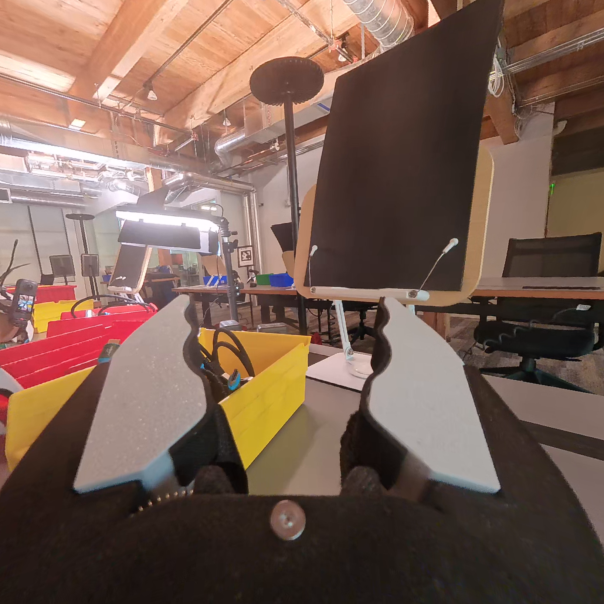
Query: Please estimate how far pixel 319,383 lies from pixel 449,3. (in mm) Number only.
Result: 2796
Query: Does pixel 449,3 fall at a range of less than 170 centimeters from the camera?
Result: nope
